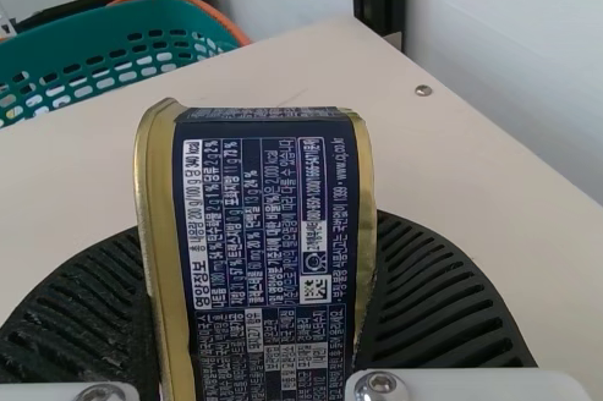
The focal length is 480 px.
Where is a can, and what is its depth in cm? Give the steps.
Position in the image: (273, 289)
Edges: (148, 289), (375, 271)
Size in the image = sqrt((375 - 148)**2 + (289 - 271)**2) = 228 px
Physical size ~ 4.5 cm
Depth = focal length * physical size / size in the image = 480 * 4.5 / 228 = 9.5 cm
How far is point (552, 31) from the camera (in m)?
0.331
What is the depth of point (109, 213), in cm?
36.1
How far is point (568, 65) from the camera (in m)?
0.330
